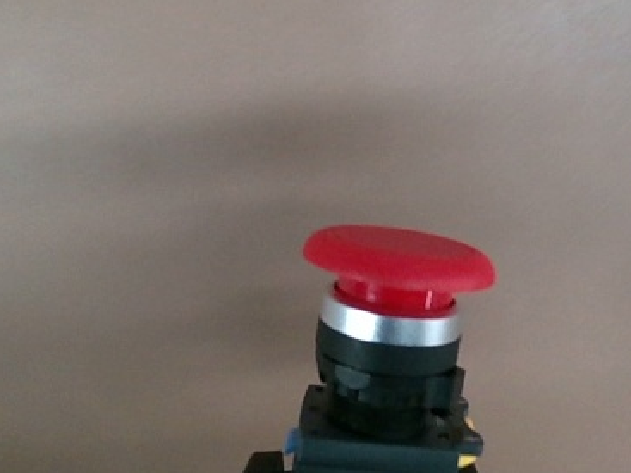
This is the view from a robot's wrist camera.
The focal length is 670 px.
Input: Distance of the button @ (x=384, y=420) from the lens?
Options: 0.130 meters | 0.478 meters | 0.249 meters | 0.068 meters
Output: 0.130 meters
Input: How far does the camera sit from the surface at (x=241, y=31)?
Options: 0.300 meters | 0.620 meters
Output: 0.300 meters
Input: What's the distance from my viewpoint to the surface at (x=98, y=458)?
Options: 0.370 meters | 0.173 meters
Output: 0.370 meters
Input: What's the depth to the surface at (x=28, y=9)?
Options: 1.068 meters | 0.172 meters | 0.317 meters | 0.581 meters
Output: 0.317 meters
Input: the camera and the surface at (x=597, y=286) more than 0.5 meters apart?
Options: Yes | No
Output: No
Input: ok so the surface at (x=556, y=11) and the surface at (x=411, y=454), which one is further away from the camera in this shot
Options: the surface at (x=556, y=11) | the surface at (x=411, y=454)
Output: the surface at (x=556, y=11)
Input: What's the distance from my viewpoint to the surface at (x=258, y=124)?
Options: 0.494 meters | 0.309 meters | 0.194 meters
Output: 0.309 meters
